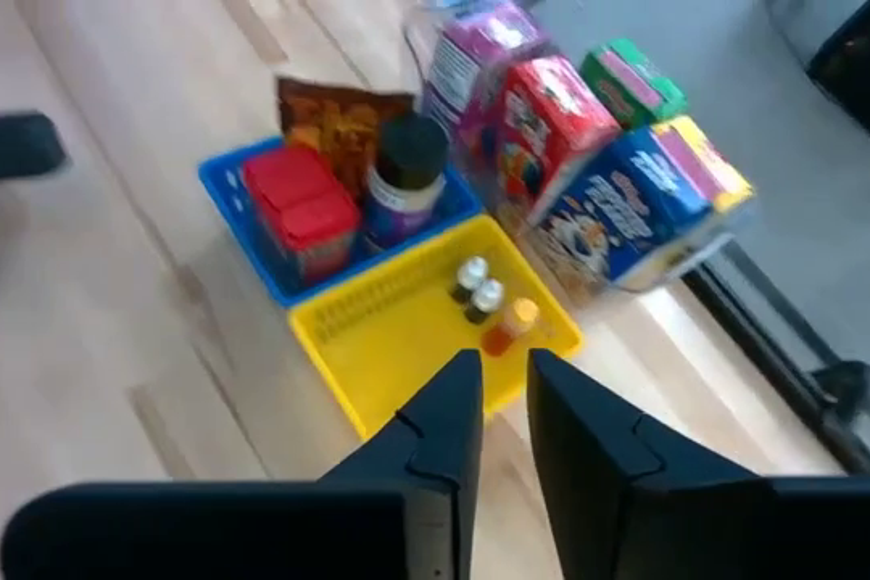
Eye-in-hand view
Input: What is the projected distance from the fingertips to the red packet at [302, 200] along the approach direction?
Output: About 20.2 centimetres, forward only.
Input: Along the hand's own axes, what displacement gets it to the dark jar at [408, 158]?
Output: Estimate: 4.4 centimetres to the left, 1.9 centimetres up and 20.7 centimetres forward.
Input: How much do the fingers need to go left or right to get in line with the red packet at [302, 200]?
Output: 10.5 centimetres to the left, more or less.
